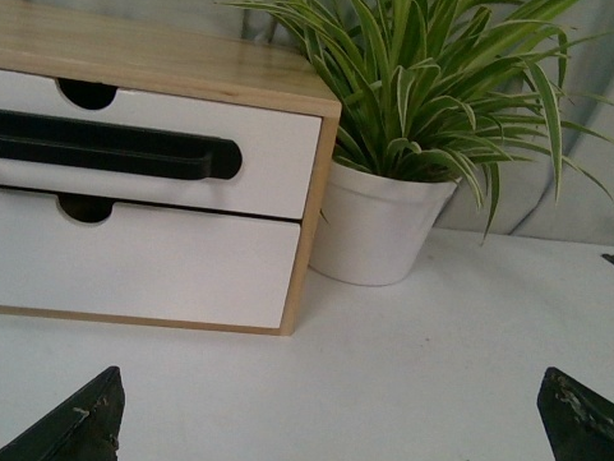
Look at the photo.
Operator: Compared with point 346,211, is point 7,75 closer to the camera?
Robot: yep
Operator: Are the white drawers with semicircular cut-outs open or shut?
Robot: The drawers are shut.
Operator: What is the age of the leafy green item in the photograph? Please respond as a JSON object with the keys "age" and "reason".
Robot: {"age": null, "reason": "The age cannot be determined from the photograph."}
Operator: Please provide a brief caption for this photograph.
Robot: Potted plant beside a drawer unit
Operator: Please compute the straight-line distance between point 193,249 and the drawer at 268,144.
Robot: approx. 10.1 centimeters
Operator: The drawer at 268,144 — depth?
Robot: approx. 36.6 centimeters
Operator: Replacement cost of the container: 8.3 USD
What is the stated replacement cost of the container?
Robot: 8.3 USD
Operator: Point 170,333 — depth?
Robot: approx. 42.3 centimeters
